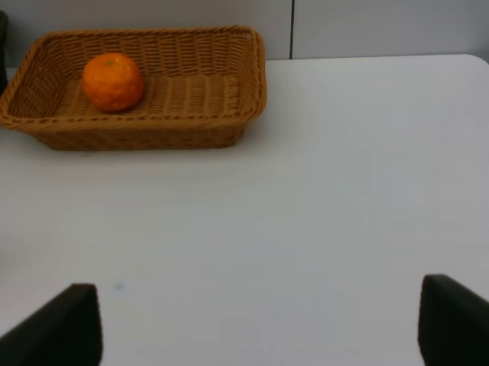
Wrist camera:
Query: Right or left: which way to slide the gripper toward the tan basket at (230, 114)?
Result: Left!
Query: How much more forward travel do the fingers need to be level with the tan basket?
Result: Approximately 381 mm.
